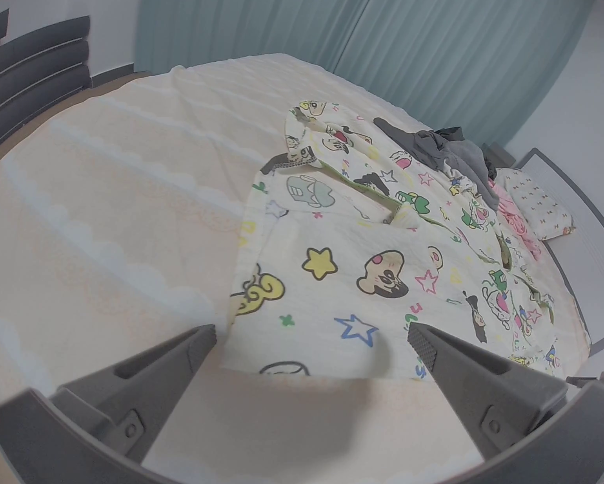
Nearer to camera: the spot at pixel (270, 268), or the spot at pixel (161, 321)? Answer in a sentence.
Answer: Of the two, the spot at pixel (270, 268) and the spot at pixel (161, 321), the one nearest the camera is the spot at pixel (161, 321).
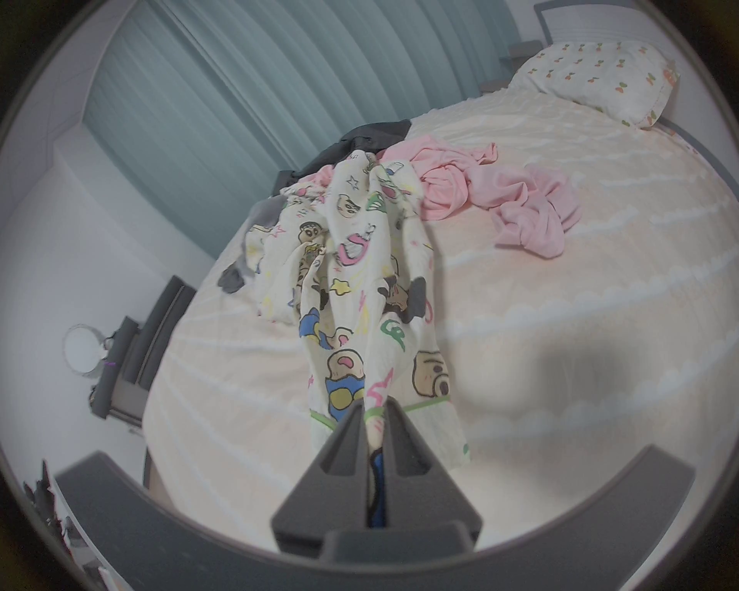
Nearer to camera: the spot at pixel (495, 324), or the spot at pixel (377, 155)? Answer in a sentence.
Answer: Of the two, the spot at pixel (495, 324) and the spot at pixel (377, 155), the one nearest the camera is the spot at pixel (495, 324).
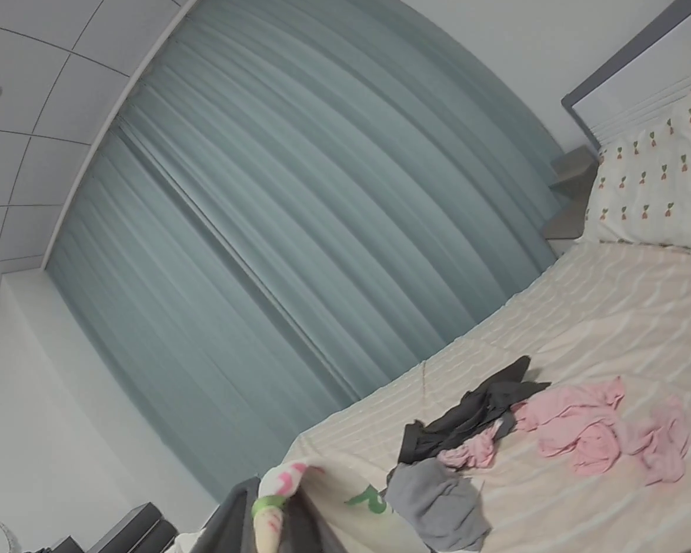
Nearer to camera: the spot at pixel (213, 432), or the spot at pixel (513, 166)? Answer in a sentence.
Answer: Of the two, the spot at pixel (213, 432) and the spot at pixel (513, 166), the one nearest the camera is the spot at pixel (513, 166).
